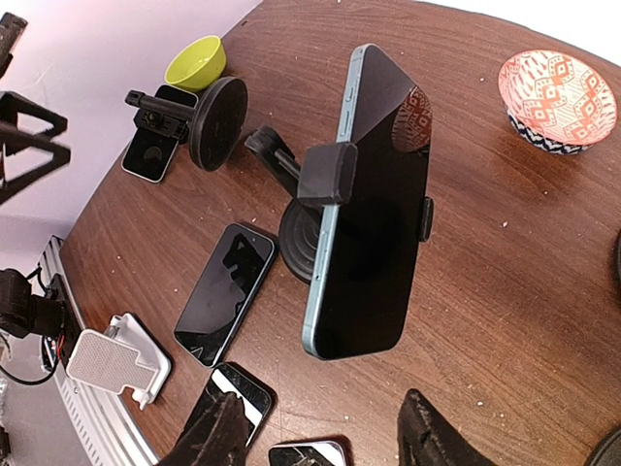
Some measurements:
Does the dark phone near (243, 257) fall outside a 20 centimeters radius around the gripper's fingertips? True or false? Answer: True
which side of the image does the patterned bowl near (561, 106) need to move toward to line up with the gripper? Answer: left
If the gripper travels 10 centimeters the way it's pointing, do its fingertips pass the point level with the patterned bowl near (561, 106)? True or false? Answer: False
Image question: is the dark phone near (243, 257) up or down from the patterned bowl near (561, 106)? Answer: down
